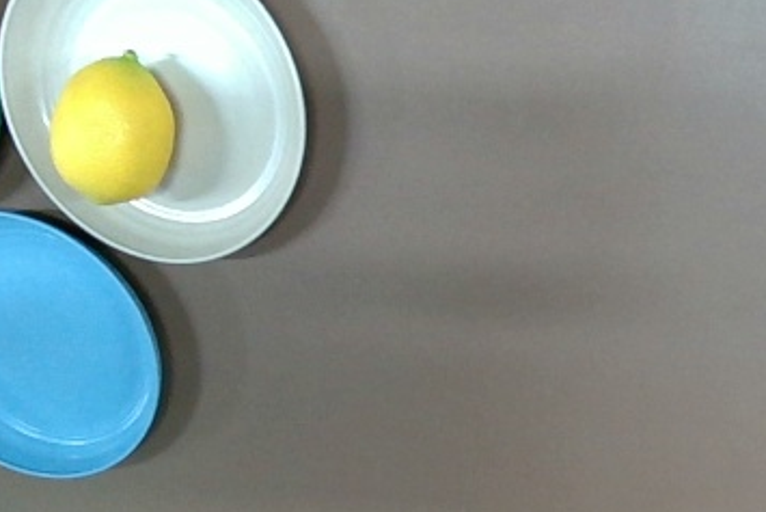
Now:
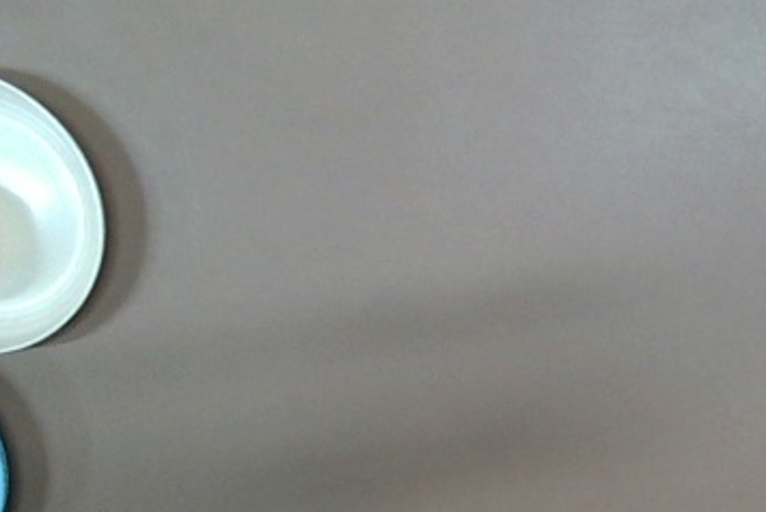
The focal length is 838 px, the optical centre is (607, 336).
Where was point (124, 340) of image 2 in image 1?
[301, 263]
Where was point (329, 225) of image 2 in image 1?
[547, 182]
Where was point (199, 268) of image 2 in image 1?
[394, 203]
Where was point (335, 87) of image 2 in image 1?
[585, 26]
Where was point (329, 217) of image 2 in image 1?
[548, 172]
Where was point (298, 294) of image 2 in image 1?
[498, 251]
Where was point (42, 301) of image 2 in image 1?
[222, 209]
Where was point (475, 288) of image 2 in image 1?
[696, 280]
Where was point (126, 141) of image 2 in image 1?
[336, 47]
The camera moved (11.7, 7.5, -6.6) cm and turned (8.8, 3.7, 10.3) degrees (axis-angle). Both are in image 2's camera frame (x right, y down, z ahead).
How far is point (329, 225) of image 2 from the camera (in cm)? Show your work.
Match in image 1: (547, 182)
Lens distortion: small
With the camera's turn undone = (547, 182) rotated by (-8.8, -3.7, -10.3) degrees = (479, 329)
Shift in x = 479 - 329 = 150 px
Pixels from centre = 479 - 607 = -128 px
Depth = (focal length * move right - pixels from centre * move ahead) / shift = (838 * 11.7 - (-128) * (-6.6)) / 150 = (9804.6 - 844.8) / 150 = 8959.8 / 150 = 59.7 cm
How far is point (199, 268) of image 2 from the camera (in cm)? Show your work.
Match in image 1: (394, 203)
Lens distortion: small
With the camera's turn undone = (394, 203) rotated by (-8.8, -3.7, -10.3) degrees = (329, 376)
Shift in x = 329 - 199 = 130 px
Pixels from centre = 329 - 607 = -278 px
Depth = (focal length * move right - pixels from centre * move ahead) / shift = (838 * 11.7 - (-278) * (-6.6)) / 130 = (9804.6 - 1834.8) / 130 = 7969.8 / 130 = 61.3 cm
